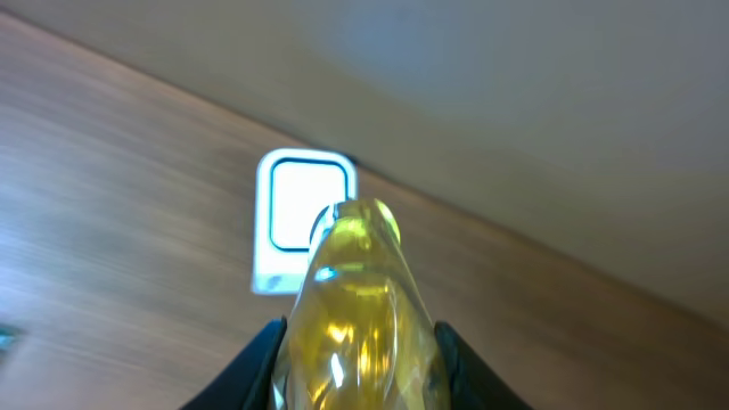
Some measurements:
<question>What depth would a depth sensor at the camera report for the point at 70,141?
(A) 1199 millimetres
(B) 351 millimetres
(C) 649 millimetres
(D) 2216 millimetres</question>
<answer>B</answer>
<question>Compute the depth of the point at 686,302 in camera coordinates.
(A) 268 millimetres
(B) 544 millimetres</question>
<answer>B</answer>
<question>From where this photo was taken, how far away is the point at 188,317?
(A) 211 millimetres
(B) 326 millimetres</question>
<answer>B</answer>
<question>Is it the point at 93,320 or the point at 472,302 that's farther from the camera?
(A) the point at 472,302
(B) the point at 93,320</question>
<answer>A</answer>
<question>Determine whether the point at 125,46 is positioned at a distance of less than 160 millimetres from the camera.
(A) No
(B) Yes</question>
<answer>A</answer>
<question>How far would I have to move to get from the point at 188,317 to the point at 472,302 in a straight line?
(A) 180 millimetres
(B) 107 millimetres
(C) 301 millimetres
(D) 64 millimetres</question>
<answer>C</answer>
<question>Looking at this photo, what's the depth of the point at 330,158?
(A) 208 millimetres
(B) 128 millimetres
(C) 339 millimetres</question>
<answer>C</answer>
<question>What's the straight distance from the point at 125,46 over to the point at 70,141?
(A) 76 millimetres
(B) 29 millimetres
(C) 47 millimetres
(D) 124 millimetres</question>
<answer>D</answer>
